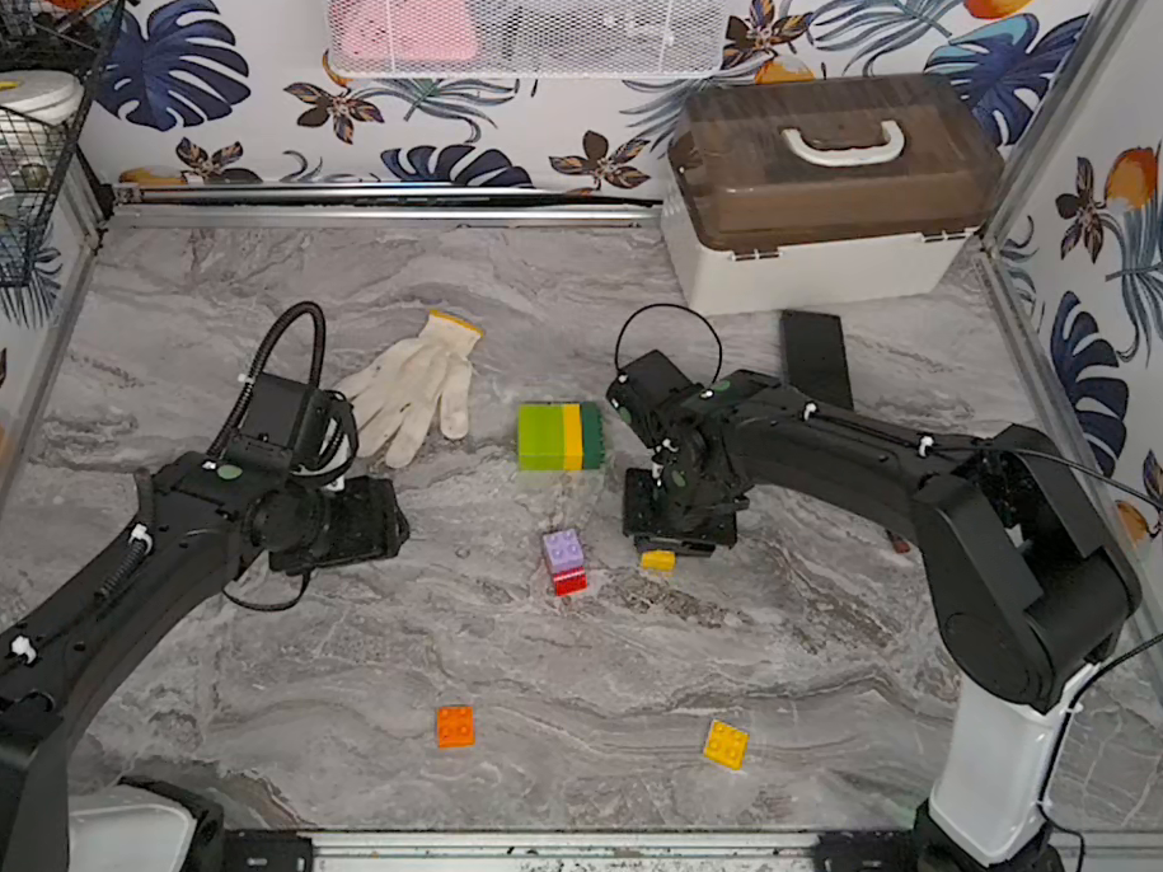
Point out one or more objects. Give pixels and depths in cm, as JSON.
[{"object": "lime green lego brick", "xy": [539, 427], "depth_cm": 99.6}, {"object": "yellow small lego brick", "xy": [726, 744], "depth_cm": 82.9}, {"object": "pink triangle object", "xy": [417, 17], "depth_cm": 88.5}, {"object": "brown lid tool box", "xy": [831, 187], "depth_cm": 99.7}]
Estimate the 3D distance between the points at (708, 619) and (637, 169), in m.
0.60
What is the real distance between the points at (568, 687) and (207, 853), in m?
0.34
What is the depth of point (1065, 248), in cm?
113.3
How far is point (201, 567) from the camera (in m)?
0.57
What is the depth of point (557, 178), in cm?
127.8
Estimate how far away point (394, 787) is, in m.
0.82
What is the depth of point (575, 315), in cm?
115.1
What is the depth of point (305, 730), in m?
0.84
